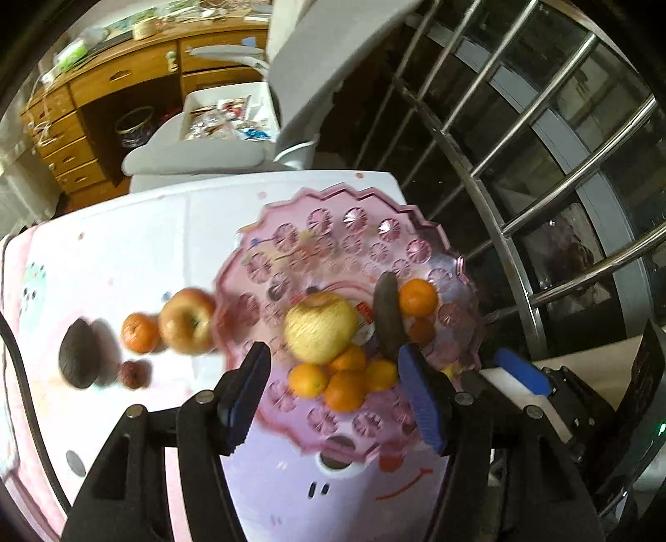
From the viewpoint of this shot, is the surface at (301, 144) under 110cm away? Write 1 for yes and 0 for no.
1
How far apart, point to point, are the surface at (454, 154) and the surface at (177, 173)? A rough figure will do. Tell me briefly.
The distance is about 47cm.
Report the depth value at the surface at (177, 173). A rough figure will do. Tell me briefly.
Approximately 31cm.
